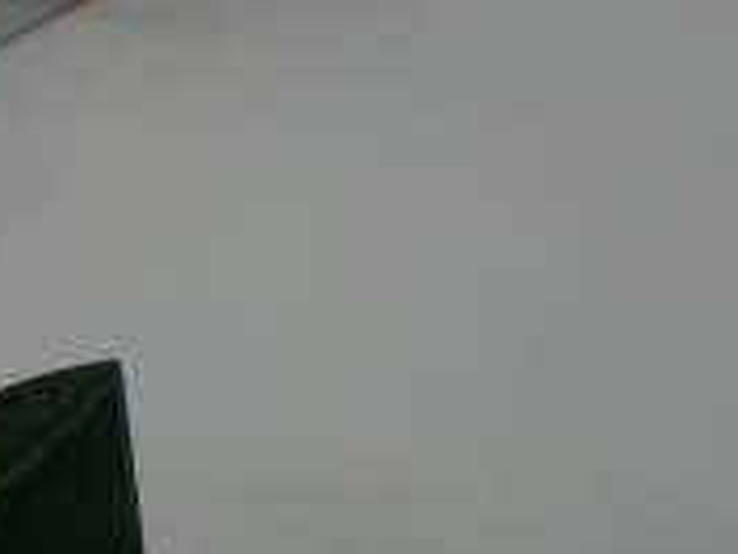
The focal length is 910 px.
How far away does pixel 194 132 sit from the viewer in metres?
0.324

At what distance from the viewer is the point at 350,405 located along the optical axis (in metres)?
0.224

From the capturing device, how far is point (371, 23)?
368mm

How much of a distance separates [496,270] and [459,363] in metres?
0.035

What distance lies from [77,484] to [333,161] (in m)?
0.228

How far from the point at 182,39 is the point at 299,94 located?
68mm

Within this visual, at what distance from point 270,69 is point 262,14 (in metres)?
0.045

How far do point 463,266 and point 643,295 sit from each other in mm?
51

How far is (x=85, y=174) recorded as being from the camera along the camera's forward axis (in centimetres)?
31.3

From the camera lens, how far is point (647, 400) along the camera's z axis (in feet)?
0.693

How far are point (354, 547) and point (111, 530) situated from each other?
11.6cm

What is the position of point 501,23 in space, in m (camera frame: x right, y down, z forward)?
(0.052, -0.098, 0.356)

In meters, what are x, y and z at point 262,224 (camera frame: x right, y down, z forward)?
(-0.031, -0.015, 0.281)

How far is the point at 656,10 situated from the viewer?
35.0cm

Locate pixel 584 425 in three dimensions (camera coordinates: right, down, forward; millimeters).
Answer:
(51, 35, 208)

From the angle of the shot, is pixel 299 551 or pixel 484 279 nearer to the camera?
pixel 299 551

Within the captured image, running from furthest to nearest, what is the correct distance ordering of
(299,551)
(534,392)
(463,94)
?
(463,94) > (534,392) > (299,551)

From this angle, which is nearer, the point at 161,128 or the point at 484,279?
the point at 484,279

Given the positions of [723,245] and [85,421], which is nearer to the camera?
[85,421]

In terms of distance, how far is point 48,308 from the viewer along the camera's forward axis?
266 mm

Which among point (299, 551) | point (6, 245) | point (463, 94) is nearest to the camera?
point (299, 551)

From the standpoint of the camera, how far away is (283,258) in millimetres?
268

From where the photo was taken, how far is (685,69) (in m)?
0.317
